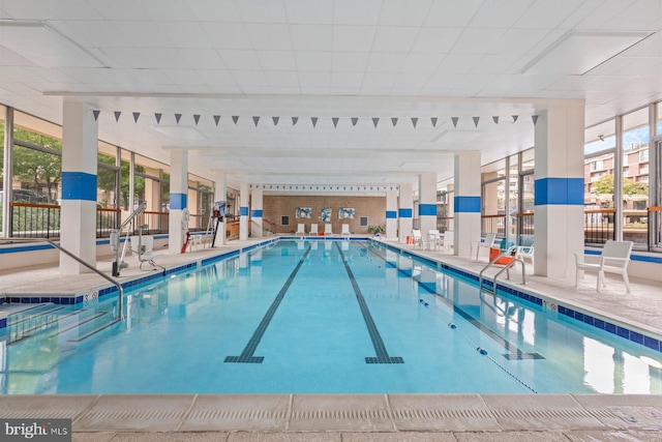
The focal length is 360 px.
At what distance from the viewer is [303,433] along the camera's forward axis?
1.59 meters

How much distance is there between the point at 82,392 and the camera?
2174 mm

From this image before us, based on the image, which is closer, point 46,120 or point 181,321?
point 181,321

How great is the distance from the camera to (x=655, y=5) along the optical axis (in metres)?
3.17

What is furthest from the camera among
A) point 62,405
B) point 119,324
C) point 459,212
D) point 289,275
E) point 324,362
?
point 459,212

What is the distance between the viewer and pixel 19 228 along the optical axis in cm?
697

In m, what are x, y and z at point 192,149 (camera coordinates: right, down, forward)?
(-3.67, -1.90, 9.70)

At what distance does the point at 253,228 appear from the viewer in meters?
20.4

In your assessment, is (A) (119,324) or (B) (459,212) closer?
(A) (119,324)

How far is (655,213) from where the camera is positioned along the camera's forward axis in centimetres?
604

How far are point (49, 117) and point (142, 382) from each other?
6.80 m

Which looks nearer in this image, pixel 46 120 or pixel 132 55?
pixel 132 55

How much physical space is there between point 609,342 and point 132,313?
4786 millimetres

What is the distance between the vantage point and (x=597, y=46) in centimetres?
383

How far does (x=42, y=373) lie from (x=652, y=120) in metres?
8.28

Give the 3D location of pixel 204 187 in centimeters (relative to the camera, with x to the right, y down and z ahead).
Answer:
(-648, -169, 1864)

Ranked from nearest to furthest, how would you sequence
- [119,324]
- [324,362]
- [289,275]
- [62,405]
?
[62,405] < [324,362] < [119,324] < [289,275]

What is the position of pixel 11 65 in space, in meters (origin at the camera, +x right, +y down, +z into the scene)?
(-3.97, -1.93, 4.54)

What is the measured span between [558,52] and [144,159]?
39.0 feet

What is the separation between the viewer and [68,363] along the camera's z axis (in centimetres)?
261

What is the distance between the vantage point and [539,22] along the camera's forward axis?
3.45 metres

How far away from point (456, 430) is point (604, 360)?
6.38ft

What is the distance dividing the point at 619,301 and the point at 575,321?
2.31 feet
